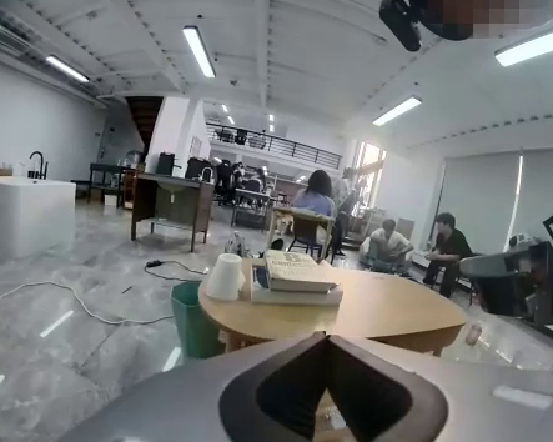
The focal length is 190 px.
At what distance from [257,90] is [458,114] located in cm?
386.5

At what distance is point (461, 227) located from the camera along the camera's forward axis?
2502 millimetres

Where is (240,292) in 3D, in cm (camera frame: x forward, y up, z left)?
(48.5, -18.7, 10.1)

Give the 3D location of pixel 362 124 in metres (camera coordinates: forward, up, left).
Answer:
(3.836, 2.297, -1.863)

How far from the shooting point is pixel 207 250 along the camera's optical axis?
2216 millimetres

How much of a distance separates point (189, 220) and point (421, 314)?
7.528 feet

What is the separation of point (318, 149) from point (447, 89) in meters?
3.464

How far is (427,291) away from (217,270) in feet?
3.008

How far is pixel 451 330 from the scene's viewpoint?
37.7 cm

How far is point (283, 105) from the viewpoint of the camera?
156.05 inches

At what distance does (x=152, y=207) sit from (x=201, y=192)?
32.29 inches

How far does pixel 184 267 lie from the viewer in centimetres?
162.4

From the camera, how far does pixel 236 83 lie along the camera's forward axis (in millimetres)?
3037

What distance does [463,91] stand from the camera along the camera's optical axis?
157.6 centimetres

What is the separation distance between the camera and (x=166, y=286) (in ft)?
4.151

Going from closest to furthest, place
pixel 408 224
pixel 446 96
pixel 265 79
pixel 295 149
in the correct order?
pixel 446 96
pixel 265 79
pixel 408 224
pixel 295 149

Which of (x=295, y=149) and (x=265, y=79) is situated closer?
(x=265, y=79)

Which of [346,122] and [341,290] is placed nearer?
[341,290]

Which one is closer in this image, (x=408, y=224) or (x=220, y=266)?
(x=220, y=266)

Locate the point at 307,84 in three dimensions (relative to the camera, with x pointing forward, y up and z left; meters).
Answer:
(3.084, 2.514, -0.448)

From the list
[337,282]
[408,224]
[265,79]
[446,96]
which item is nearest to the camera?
[337,282]

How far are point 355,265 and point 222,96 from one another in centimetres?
437.9

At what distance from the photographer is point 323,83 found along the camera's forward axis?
2888mm
